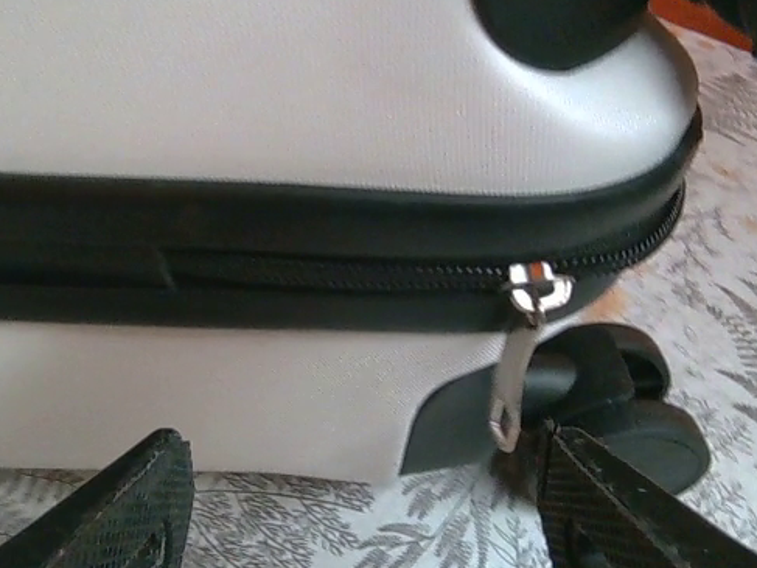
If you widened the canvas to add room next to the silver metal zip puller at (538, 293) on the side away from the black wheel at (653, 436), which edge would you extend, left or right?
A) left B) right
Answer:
A
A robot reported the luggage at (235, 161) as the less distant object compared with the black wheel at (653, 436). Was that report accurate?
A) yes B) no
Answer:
A
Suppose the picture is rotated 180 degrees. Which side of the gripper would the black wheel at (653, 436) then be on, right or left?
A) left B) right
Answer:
A
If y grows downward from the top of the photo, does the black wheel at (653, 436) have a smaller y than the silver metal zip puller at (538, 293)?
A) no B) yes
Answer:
A
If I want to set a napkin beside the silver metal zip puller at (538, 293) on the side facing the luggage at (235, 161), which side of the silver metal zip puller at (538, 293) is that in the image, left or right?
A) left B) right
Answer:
A
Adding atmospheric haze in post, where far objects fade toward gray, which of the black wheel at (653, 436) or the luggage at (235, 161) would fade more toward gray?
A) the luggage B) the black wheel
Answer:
B
